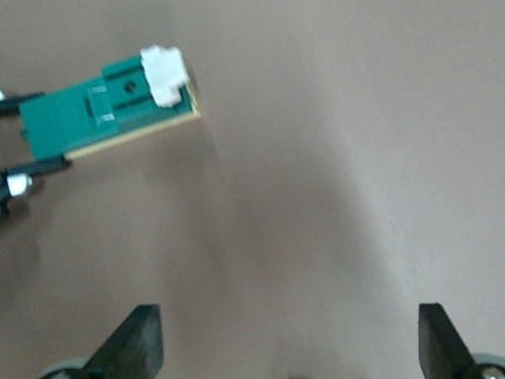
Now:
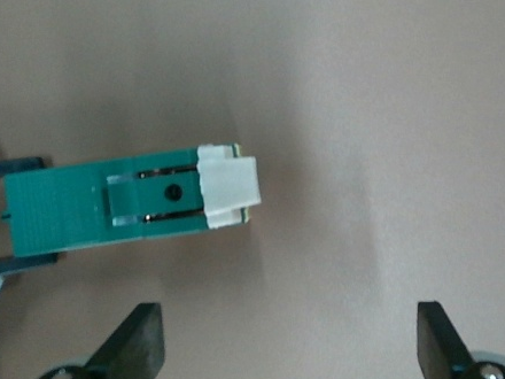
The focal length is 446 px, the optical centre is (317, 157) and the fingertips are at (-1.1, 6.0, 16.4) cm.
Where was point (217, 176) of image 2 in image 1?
[156, 67]
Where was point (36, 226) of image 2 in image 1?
[45, 135]
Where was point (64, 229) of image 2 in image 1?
[64, 133]
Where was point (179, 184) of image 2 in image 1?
[133, 80]
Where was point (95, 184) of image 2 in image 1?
[80, 96]
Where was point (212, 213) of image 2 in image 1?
[156, 92]
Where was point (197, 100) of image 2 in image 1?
[149, 35]
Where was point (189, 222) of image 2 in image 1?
[144, 104]
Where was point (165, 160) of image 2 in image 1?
[121, 65]
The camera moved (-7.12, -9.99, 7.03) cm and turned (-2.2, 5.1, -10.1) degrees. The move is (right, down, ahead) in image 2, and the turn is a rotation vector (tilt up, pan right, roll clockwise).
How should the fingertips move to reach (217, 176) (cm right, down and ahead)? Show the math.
In image 1: (156, 67)
Lens distortion: small
Without the rotation = (156, 67) rotated by (2.2, -5.1, 10.1) degrees = (129, 14)
Parallax in y = 14 − 176 = -162 px
Pixels from centre = 14 − 157 = -143 px
Depth = (focal length × move down − pixels from centre × move ahead) / parallax = (446 × (-9.99) − (-143) × 7.03) / (-162) = (-4455.54 − (-1005.29)) / (-162) = -3450.25 / (-162) = 21.3 cm
Right of the camera = (x − centre x) × depth / focal length = (217 − 317) × 21.3 / 446 = -4.8 cm
Down from the camera = (y − centre y) × depth / focal length = (176 − 157) × 21.3 / 446 = 0.9 cm
Offset = (right, down, depth) − fingertips = (-4.8, 0.9, 21.3) − (-1.1, 6.0, 16.4) = (-3.7, -5.1, 4.9) cm
Between the fingers? no
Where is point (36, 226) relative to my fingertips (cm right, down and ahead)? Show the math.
In image 1: (45, 135)
Lens distortion: small
Without the rotation = (45, 135) rotated by (2.2, -5.1, 10.1) degrees = (-4, 62)
Parallax in y = 62 − 226 = -164 px
Pixels from centre = 62 − 157 = -95 px
Depth = (focal length × move down − pixels from centre × move ahead) / parallax = (446 × (-9.99) − (-95) × 7.03) / (-164) = (-4455.54 − (-667.85)) / (-164) = -3787.69 / (-164) = 23.1 cm
Right of the camera ≈ -14.8 cm
Down from the camera ≈ 3.6 cm
Offset = (right, down, depth) − fingertips = (-14.8, 3.6, 23.1) − (-1.1, 6.0, 16.4) = (-13.7, -2.4, 6.7) cm
Between the fingers? no
